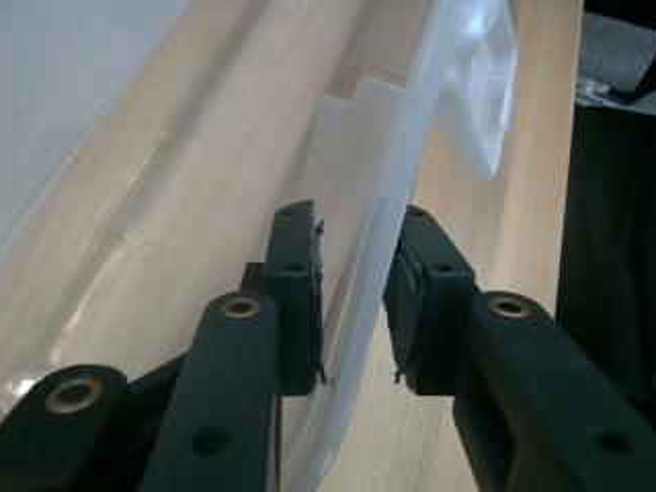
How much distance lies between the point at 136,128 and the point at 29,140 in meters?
0.044

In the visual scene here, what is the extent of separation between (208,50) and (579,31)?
22.9cm

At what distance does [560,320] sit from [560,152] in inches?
3.70

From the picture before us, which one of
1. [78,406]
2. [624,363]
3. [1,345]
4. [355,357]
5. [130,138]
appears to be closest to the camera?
[78,406]

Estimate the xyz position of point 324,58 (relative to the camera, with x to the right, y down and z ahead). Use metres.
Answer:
(-0.002, -0.099, 0.235)

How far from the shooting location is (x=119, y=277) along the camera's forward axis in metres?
0.170

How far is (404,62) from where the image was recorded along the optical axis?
0.244 m

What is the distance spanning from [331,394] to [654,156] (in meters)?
0.301

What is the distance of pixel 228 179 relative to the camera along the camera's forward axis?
0.196 meters

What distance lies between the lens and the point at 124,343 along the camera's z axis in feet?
0.526

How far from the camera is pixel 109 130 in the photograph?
196 millimetres

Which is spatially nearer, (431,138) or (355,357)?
(355,357)

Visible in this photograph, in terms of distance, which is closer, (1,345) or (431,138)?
(1,345)

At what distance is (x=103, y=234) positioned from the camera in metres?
0.176

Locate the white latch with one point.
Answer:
(480, 103)

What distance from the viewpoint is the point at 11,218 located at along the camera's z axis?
0.565 ft

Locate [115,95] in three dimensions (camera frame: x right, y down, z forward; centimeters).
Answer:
(-9.9, -7.0, 20.4)

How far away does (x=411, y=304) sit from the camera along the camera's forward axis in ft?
0.290
